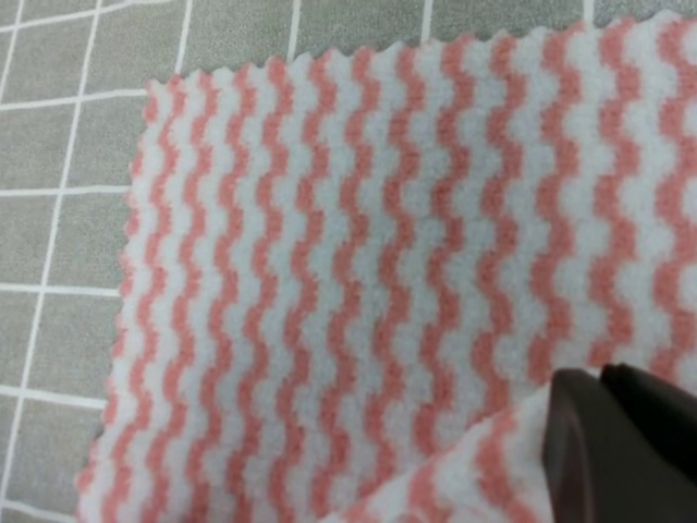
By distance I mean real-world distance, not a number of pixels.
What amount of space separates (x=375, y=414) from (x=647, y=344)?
0.072m

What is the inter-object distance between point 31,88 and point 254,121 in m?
0.115

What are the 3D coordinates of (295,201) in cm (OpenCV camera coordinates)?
(-1.3, -2.5, 21.1)

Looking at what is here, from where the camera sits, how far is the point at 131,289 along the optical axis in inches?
9.11

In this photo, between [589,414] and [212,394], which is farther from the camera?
[212,394]

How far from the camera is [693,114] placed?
16.9cm

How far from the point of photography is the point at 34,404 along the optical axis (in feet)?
0.783

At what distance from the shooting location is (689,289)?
0.161m

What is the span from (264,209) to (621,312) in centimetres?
11.1

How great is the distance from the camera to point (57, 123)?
26.6cm

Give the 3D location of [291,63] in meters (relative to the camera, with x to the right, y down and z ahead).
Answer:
(-0.015, -0.072, 0.222)

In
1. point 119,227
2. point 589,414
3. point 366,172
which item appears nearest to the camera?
point 589,414

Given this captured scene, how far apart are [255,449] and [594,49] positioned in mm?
149

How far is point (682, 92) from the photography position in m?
0.172

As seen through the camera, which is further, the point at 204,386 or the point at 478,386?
the point at 204,386

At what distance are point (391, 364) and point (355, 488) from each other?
35mm

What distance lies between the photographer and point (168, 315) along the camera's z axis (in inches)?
8.74

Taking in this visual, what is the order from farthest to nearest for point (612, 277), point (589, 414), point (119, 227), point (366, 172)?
point (119, 227) > point (366, 172) > point (612, 277) > point (589, 414)

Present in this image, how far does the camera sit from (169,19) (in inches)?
9.92

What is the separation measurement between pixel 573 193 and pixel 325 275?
74 mm

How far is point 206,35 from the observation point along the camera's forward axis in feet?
0.797

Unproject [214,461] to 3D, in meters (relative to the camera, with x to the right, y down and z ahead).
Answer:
(-0.037, 0.055, 0.203)

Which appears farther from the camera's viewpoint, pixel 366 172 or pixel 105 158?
pixel 105 158
